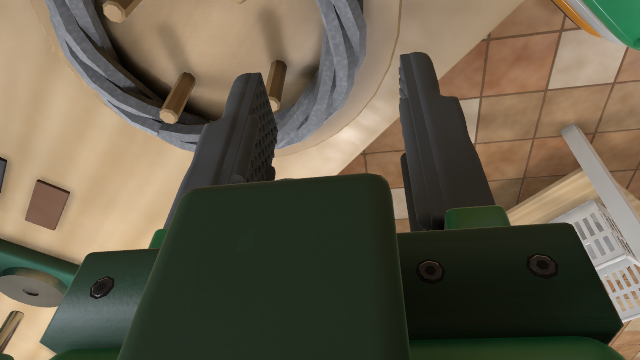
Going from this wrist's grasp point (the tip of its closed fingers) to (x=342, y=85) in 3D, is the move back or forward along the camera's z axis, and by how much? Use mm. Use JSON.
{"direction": "forward", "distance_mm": 63}

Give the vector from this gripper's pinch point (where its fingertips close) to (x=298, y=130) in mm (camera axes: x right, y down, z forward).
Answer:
(-18, 3, 88)

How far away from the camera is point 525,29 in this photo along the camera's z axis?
1.19 meters

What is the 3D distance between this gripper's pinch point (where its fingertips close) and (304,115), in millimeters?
83

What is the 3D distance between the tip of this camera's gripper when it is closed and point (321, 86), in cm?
6.8

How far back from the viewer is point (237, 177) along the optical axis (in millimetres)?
62

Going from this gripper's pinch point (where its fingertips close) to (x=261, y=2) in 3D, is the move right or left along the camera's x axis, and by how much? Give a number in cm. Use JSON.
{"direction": "left", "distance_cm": 3.6}

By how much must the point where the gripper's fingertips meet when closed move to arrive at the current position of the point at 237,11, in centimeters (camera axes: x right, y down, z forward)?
(-4.9, -5.7, 5.9)

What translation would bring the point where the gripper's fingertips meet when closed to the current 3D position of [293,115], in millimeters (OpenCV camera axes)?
(-21, -5, 82)

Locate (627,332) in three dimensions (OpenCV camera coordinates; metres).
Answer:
(1.915, 0.950, 2.511)

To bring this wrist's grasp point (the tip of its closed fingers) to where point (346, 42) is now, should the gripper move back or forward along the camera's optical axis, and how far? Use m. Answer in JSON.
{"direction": "forward", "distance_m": 0.046}

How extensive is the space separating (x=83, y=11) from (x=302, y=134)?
5.02 inches

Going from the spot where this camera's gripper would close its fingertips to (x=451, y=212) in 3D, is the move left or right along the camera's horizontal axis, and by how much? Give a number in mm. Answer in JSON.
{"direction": "right", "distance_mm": 23}

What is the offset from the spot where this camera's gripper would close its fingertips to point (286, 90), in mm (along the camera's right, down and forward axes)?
(-26, -22, 92)

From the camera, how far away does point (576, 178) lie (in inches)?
53.55

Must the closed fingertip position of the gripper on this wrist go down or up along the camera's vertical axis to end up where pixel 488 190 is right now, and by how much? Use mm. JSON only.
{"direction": "down", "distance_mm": 35}

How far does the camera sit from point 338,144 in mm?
362

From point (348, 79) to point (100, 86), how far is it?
0.14m

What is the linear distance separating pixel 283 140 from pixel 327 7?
83mm

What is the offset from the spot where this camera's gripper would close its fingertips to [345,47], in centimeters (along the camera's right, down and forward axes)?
(0.7, -3.4, 4.7)
